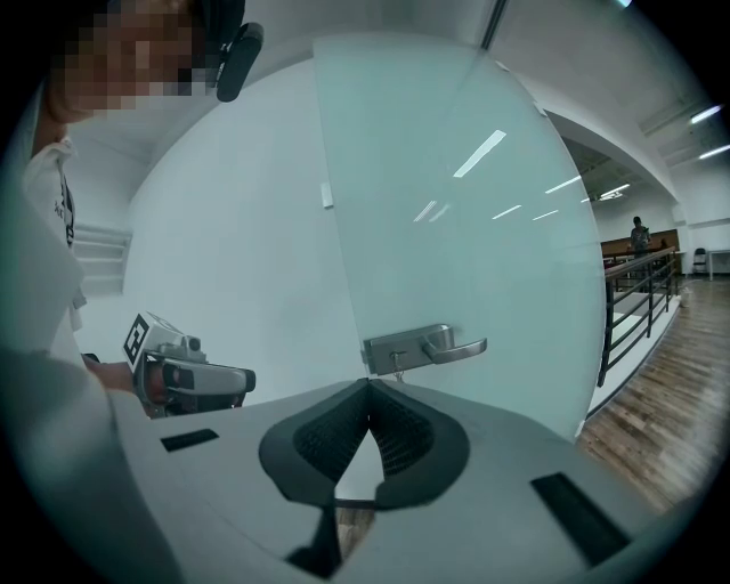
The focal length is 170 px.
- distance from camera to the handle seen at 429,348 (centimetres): 29.8
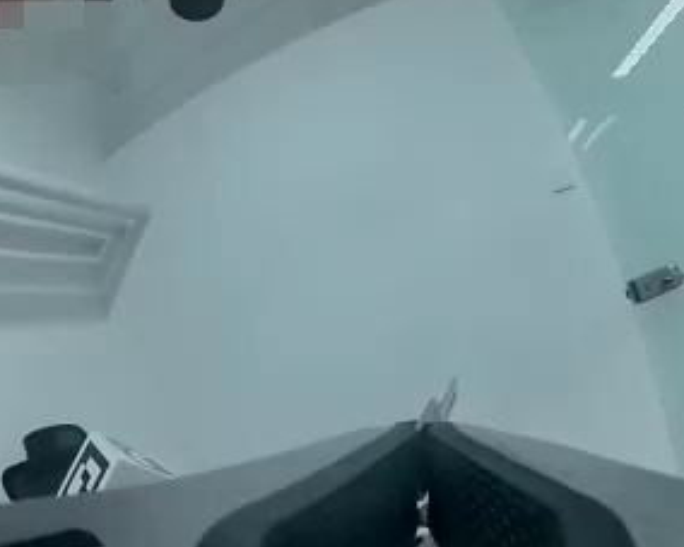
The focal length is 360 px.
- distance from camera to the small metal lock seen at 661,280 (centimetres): 78.1
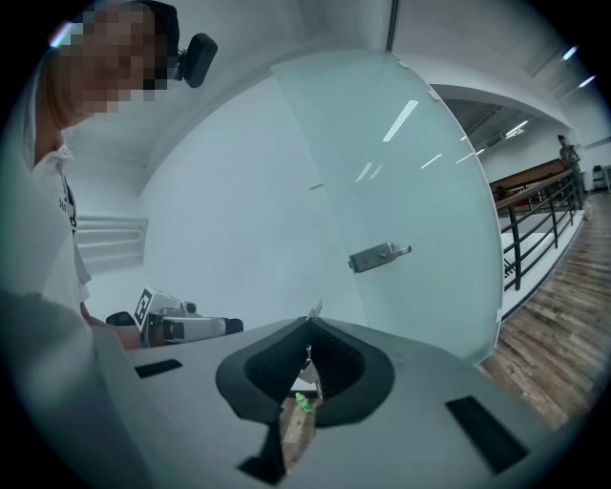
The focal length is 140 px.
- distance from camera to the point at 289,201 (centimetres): 60.7
